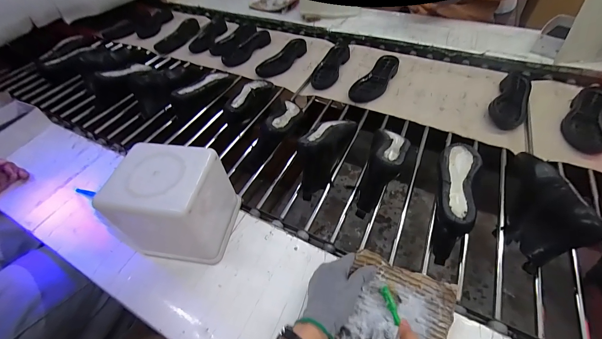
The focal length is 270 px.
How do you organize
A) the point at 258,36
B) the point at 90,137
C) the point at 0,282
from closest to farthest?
the point at 0,282, the point at 90,137, the point at 258,36

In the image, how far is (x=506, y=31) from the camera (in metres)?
0.973

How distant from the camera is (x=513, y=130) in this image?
27.04 inches

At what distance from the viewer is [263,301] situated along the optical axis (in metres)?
0.431

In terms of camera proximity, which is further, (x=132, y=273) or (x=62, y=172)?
(x=62, y=172)

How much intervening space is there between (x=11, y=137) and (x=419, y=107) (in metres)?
1.076

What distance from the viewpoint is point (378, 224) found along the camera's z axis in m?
0.722

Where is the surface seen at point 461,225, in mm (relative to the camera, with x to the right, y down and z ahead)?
(282, 97, 474)

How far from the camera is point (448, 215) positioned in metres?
0.482

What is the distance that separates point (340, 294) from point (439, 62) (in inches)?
33.39

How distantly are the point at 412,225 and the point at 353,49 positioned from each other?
2.205ft

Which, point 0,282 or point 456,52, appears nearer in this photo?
point 0,282

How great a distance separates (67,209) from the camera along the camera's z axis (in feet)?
1.866

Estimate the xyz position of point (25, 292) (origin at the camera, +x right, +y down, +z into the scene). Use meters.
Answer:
(-0.540, 0.241, 0.528)

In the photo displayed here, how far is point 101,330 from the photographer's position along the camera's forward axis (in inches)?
26.53

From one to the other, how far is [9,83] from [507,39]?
1.829 metres

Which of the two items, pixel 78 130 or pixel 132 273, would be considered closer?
pixel 132 273

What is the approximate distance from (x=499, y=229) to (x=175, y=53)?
1.176 m

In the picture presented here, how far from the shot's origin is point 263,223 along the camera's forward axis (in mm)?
519

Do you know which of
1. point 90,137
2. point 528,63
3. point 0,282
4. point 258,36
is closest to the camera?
point 0,282

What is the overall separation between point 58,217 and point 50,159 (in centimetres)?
18.7

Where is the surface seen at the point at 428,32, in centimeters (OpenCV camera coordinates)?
(47.1, -50.4, 99.6)

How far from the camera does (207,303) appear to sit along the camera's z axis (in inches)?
17.07
